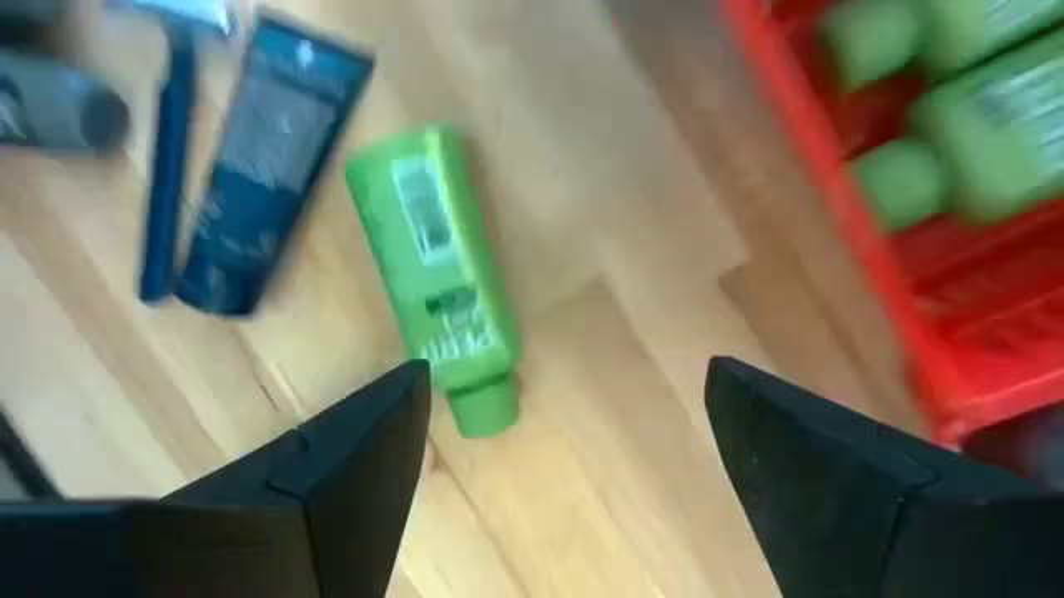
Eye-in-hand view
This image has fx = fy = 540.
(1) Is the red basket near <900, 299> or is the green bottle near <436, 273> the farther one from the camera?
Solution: the green bottle
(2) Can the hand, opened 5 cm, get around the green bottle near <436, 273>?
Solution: yep
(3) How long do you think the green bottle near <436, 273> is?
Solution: 9.8 cm
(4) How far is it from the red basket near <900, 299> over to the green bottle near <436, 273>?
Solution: 11.8 cm
